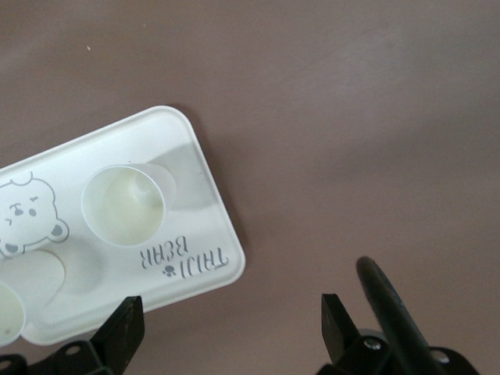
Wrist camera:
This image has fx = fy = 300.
Relative to the end effector, the tray at (195, 257) falls on the left.
From the end effector fingertips to the cup at (127, 199) it is 0.234 m.
The forward distance from the fingertips along the approach axis to the tray at (195, 257) is 0.198 m.
